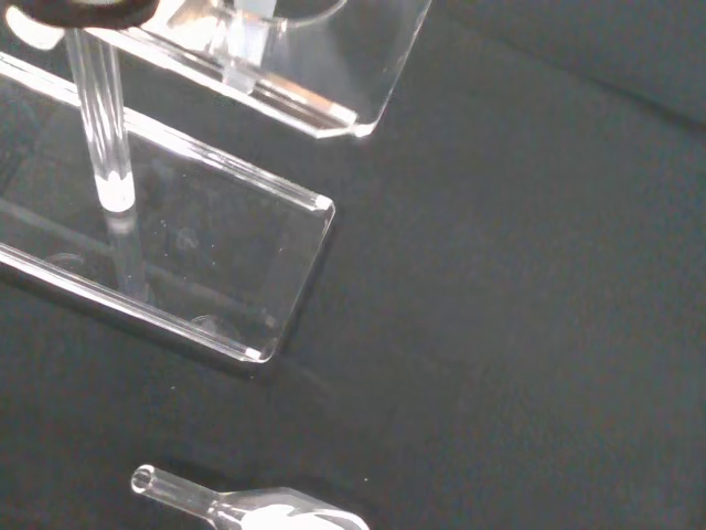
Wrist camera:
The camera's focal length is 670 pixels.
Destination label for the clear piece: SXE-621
(1) Depth check: which is nearer the camera, the surface at (233, 86) or the surface at (41, 339)?
Solution: the surface at (233, 86)
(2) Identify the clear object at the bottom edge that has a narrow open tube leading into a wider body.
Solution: It looks like a clear piece of labware with a tubular stem, possibly a funnel.
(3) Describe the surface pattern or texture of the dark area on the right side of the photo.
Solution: It is plain and mostly smooth, with no bold pattern.
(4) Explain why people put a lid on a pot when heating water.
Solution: A lid traps heat and steam, so the water boils faster.
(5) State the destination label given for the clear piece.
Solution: SXE-621
(6) Which one is more distant from the lens: the surface at (537, 260) or the surface at (148, 402)?
Solution: the surface at (537, 260)
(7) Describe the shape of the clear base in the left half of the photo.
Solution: Rectangular with rounded corners
